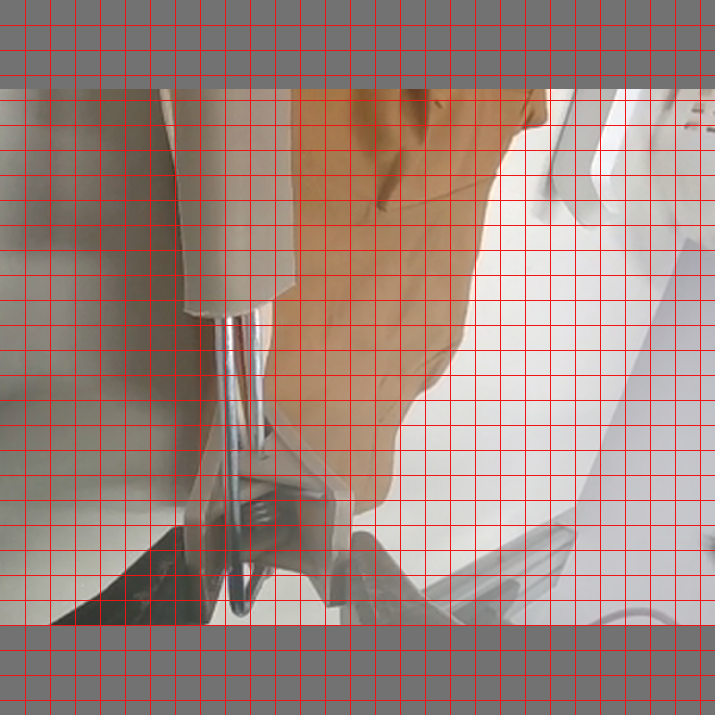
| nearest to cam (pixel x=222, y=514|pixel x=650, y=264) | Pixel x=222, y=514 |
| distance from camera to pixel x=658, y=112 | 52.9 cm |
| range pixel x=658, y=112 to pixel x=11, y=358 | 47.2 cm |
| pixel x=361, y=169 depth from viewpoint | 24.7 cm |
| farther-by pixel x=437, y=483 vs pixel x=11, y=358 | 26.1 cm |
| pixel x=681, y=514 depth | 79.7 cm |
